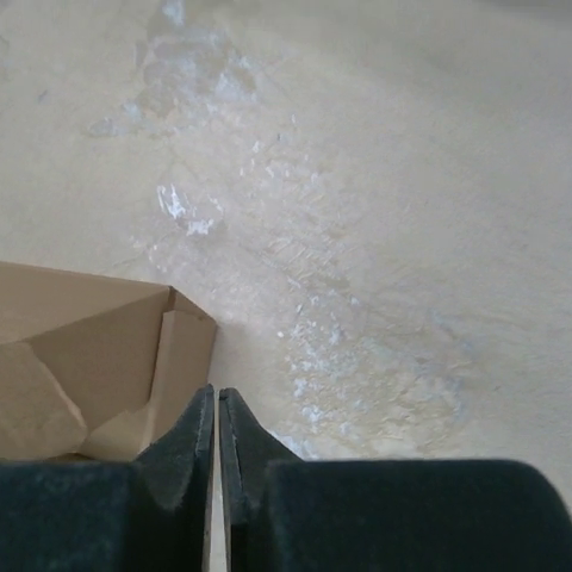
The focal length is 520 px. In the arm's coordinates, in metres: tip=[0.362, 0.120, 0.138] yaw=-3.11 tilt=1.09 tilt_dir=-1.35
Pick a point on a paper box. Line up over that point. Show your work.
Paper box: pixel (23, 362)
Going straight down, the gripper lands at: (301, 399)
Gap right in the picture ≈ -0.049 m
Gap up in the picture ≈ 0.006 m
Picture right, in the arm's axes = (cos(yaw), sin(yaw)) = (cos(-3.11), sin(-3.11)) = (-1.000, -0.032)
Picture up, in the arm's axes = (-sin(yaw), cos(yaw)) = (0.032, -1.000)
Move = gap right × picture right + gap up × picture up = -0.049 × (-1.000, -0.032) + 0.006 × (0.032, -1.000) = (0.049, -0.004) m
Goal = tip + move = (0.362, 0.120) + (0.049, -0.004) = (0.411, 0.116) m
Length of the move = √(0.049² + (-0.004)²) = 0.049 m
Lined up before the move (within 0.02 m)? 0.049 ≥ 0.02, so no
